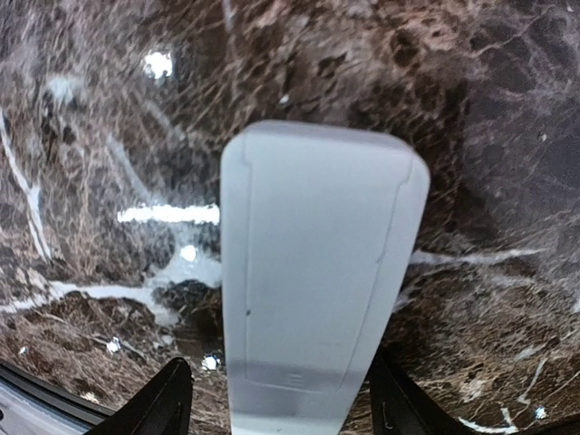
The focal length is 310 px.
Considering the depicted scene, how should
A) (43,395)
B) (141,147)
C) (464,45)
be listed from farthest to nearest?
(43,395) > (141,147) > (464,45)

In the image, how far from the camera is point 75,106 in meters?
0.07

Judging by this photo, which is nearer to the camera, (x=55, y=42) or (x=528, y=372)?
(x=55, y=42)

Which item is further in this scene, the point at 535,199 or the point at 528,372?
the point at 528,372

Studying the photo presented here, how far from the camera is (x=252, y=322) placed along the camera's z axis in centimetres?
6.3

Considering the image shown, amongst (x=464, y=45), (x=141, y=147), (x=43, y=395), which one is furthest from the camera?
(x=43, y=395)

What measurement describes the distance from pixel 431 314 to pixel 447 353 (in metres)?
0.02

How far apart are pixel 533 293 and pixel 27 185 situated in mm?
174

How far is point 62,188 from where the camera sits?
0.270 feet

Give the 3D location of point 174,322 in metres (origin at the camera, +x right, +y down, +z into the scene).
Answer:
(-0.036, 0.035, 0.097)

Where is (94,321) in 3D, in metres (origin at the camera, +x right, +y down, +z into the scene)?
(-0.076, 0.042, 0.107)

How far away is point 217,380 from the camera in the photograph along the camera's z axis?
10.8 centimetres

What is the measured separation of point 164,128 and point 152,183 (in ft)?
0.05

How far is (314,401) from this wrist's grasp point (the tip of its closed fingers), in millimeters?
22

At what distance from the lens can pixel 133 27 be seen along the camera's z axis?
6.0 centimetres

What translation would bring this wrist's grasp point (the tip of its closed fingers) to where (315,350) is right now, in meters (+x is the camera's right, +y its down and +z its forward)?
(0.007, -0.023, -0.030)

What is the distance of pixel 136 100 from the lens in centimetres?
6.8

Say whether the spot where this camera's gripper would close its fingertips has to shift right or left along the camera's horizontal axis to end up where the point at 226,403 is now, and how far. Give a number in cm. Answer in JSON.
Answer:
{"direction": "left", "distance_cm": 2.4}

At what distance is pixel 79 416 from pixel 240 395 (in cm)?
19.3

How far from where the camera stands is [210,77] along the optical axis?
64mm

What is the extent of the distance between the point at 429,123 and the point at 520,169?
29 millimetres

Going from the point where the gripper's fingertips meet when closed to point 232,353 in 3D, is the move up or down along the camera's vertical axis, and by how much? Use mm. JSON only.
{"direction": "up", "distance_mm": 20}

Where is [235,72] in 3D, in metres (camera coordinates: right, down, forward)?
(-0.010, -0.032, 0.063)

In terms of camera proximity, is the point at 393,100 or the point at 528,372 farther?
the point at 528,372

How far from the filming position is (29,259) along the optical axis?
0.328ft

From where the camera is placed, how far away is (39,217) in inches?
3.52

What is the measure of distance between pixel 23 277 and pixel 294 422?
13.0cm
